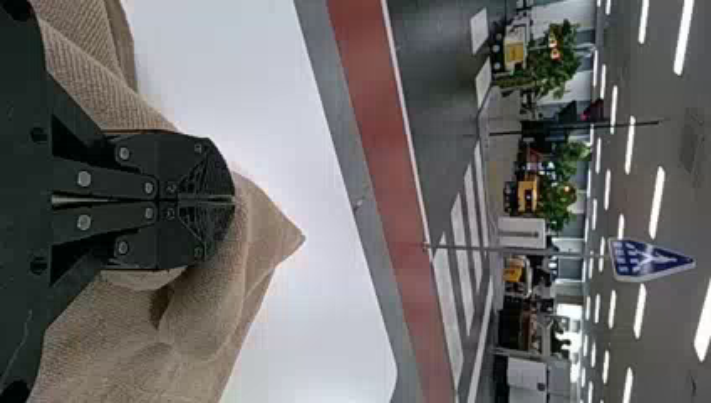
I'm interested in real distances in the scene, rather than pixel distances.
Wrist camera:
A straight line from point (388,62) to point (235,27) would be 261 cm long.
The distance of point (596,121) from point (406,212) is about 439 cm.
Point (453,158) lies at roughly 474 cm from the camera.
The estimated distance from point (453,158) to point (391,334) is 267 cm.
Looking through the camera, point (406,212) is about 315 cm away.
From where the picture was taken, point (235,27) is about 37 cm away.
